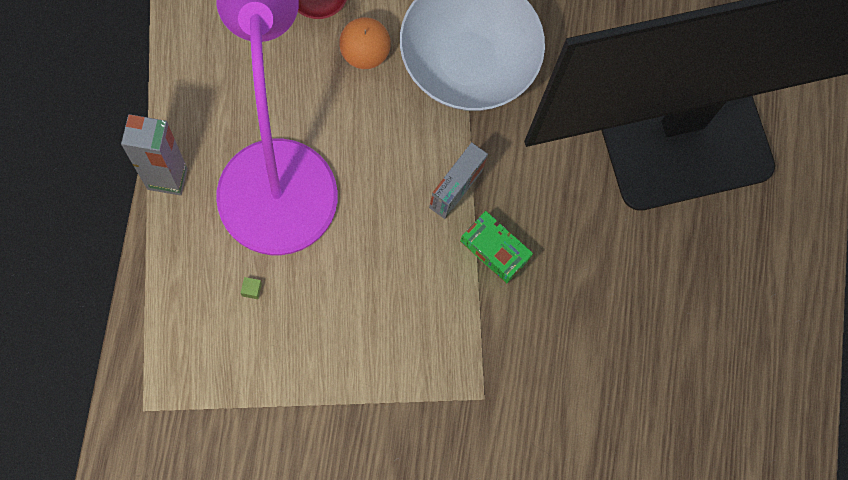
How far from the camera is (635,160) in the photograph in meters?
1.638

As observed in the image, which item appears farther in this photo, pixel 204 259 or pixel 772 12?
pixel 204 259

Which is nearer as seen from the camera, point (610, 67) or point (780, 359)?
point (610, 67)

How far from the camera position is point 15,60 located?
91.39 inches

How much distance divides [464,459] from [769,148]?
599 millimetres

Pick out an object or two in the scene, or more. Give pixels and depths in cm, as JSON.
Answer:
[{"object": "bowl", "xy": [472, 50], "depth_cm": 167.0}, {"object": "box", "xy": [458, 180], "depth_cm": 154.8}]

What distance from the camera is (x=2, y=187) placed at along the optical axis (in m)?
2.257

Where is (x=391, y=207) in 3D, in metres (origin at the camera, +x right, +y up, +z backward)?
(-0.044, 0.044, -1.611)

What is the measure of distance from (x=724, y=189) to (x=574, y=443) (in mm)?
405

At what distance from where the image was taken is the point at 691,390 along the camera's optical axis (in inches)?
61.91

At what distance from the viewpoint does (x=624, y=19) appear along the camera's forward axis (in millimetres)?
1701

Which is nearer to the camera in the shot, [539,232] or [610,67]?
[610,67]

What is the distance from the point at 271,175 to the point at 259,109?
14.6 centimetres

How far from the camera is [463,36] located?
1675mm

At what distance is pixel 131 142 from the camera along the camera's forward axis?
1419 mm

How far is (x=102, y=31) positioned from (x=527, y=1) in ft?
3.457

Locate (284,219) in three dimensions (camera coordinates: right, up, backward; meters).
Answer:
(-0.183, 0.027, -1.580)

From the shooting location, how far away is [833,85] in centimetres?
169.3
